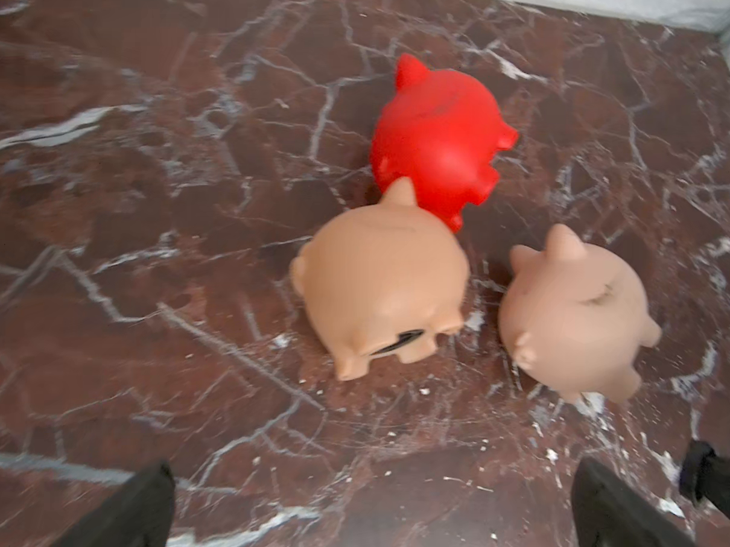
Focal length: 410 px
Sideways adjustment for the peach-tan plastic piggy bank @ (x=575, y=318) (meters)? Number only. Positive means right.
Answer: 0.148
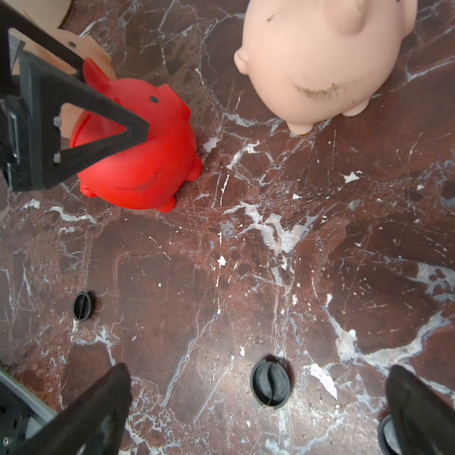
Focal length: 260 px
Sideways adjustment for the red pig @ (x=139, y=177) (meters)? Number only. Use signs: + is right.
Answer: -0.104
